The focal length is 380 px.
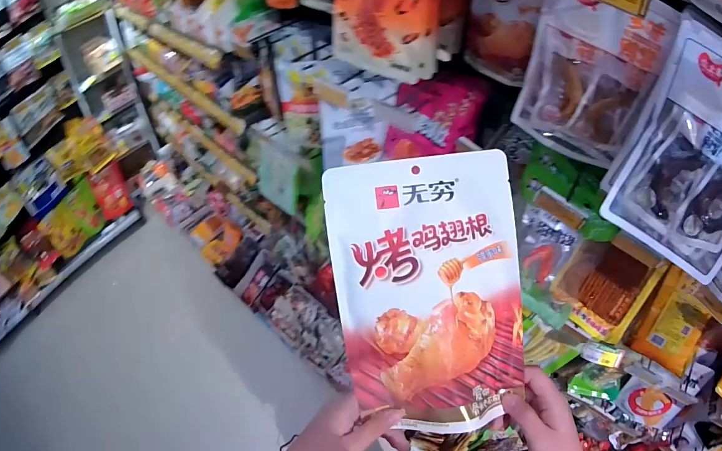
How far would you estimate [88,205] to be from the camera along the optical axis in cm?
165.0

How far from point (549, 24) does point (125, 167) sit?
2.10 meters

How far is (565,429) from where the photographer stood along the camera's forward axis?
270 millimetres

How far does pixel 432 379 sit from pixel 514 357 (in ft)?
0.26

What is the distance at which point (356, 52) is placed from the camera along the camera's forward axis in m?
0.61

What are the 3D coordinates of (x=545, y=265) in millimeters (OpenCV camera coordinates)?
(309, 73, 588)

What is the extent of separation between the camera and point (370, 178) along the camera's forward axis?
1.108 ft

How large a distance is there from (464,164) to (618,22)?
0.985 feet

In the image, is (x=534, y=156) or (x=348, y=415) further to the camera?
(x=534, y=156)

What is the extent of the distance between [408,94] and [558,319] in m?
0.50

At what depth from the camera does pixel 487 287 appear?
12.51 inches

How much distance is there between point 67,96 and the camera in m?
1.29

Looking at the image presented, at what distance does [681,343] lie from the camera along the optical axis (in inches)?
19.25

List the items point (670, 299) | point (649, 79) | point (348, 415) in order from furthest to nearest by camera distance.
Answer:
point (670, 299) > point (649, 79) > point (348, 415)

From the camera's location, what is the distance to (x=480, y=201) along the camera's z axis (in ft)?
1.09

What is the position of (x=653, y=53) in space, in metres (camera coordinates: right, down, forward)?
(0.376, -0.209, 0.344)

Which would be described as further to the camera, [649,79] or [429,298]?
[649,79]

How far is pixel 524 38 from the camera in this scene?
540 millimetres

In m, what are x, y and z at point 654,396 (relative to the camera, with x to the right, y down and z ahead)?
(0.649, 0.416, 0.609)

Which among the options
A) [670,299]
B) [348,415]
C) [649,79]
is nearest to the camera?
[348,415]

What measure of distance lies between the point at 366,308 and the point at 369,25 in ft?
1.49

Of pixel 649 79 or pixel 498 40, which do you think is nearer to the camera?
pixel 649 79

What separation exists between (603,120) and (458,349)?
1.296ft
